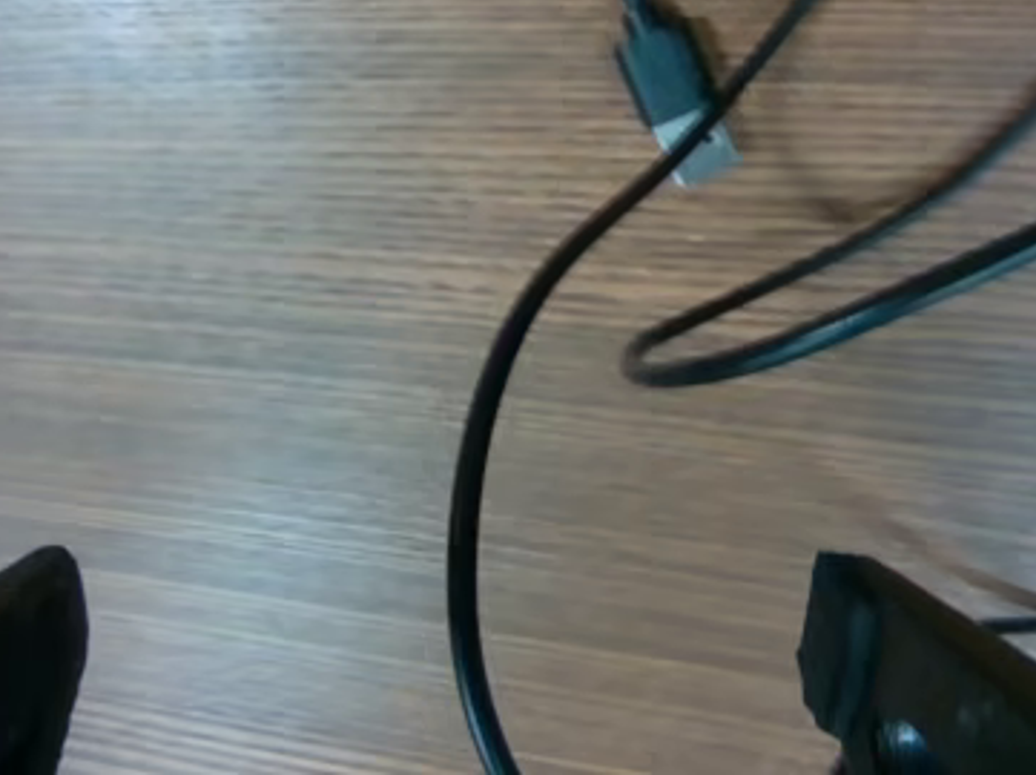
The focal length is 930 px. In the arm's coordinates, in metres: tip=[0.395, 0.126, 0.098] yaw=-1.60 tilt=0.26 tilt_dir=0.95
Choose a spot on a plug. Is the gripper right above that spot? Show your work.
Plug: at (655, 55)
Going straight down, the gripper lands at: (572, 279)
Offset right in the picture: about 0.015 m
Offset up in the picture: about 0.047 m
Picture right, in the arm's axes = (cos(yaw), sin(yaw)) = (cos(-1.60), sin(-1.60)) = (-0.029, -1.000)
Picture up, in the arm's axes = (-sin(yaw), cos(yaw)) = (1.000, -0.029)
Move = offset right * picture right + offset up * picture up = 0.015 * (-0.029, -1.000) + 0.047 * (1.000, -0.029) = (0.047, -0.016) m
New position = tip + move = (0.395, 0.126) + (0.047, -0.016) = (0.442, 0.110) m
Length of the move = sqrt(0.047^2 + (-0.016)^2) = 0.050 m
Lined up (within 0.02 m)? 0.050 >= 0.02, so no
